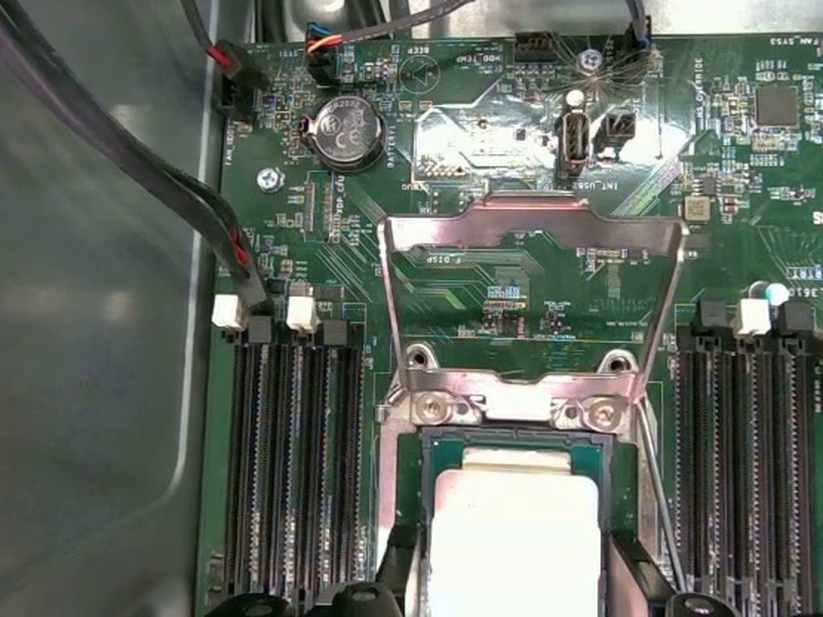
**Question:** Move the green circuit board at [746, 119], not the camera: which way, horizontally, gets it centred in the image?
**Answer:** left

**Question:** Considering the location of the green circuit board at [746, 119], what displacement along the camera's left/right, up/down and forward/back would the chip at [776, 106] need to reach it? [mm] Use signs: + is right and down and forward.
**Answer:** -8, +4, +1

